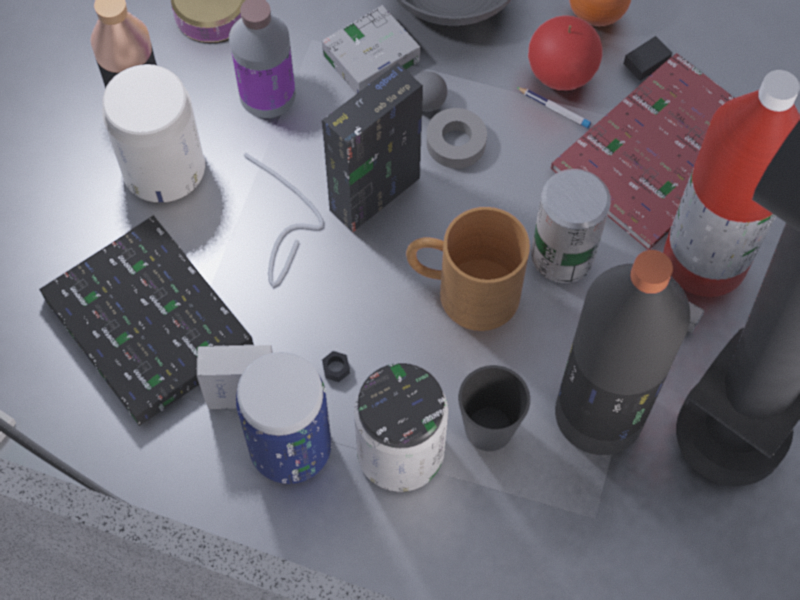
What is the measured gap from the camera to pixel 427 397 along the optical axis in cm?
122.9

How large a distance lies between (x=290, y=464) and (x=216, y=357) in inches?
4.79

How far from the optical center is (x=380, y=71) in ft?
4.935

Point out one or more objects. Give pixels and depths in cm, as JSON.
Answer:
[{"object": "box", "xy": [370, 48], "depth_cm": 151.4}, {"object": "bottle", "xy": [725, 187], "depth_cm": 123.8}]

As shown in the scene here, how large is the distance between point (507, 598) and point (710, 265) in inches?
14.86

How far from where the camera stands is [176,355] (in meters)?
1.358

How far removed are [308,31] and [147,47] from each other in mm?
223

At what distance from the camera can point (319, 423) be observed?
1231 millimetres

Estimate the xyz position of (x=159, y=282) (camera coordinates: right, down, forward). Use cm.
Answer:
(-24.1, -1.8, 139.3)

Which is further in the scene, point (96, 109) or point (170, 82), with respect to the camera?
point (96, 109)

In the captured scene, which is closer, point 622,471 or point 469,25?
point 622,471

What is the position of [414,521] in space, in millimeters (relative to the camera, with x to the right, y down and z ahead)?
(14, 209, 1312)

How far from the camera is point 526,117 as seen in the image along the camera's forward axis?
151.0 cm

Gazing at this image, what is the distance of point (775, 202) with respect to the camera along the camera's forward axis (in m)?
0.756

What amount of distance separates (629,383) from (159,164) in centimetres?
52.5

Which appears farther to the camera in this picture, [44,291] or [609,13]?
[609,13]

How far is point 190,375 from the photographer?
53.12 inches

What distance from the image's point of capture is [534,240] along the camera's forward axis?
4.586 feet
